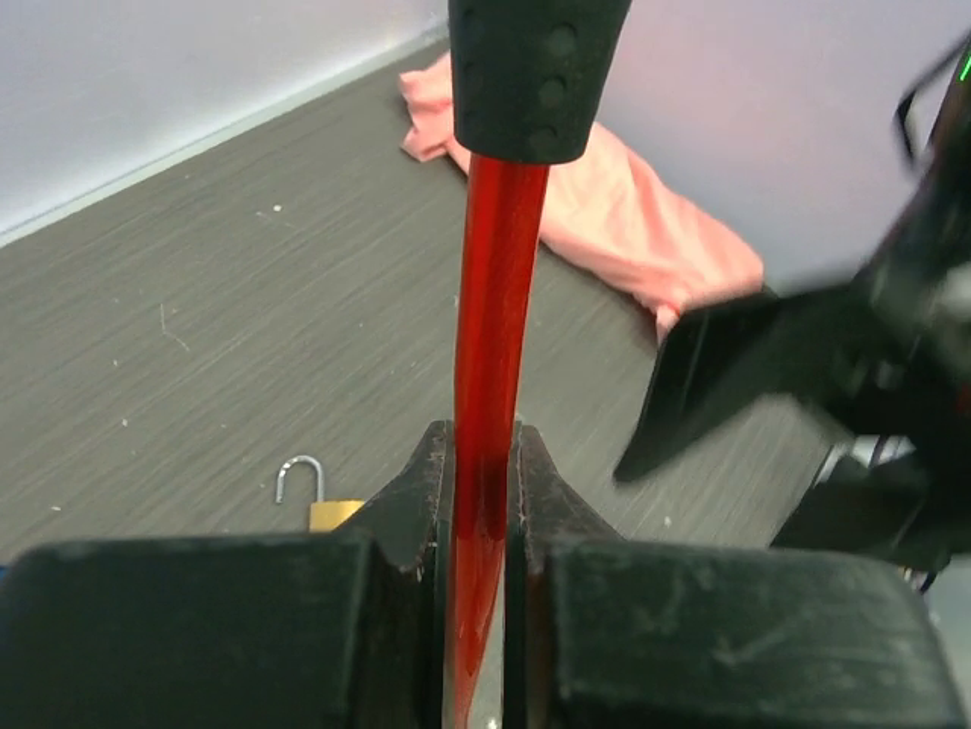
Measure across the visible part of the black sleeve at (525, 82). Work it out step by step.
Actual size ≈ 2.0 cm
Edges: (452, 82), (604, 82)
Size in the image = 604 - 452 = 152 px
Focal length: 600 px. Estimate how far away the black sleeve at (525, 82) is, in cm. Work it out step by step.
Depth = focal length × actual size / size in the image = 600 × 2.0 / 152 = 7.9 cm
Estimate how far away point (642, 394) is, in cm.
61.7
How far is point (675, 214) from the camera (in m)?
0.713
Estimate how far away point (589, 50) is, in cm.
7.4
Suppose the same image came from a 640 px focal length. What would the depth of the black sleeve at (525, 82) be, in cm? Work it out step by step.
Depth = focal length × actual size / size in the image = 640 × 2.0 / 152 = 8.4 cm
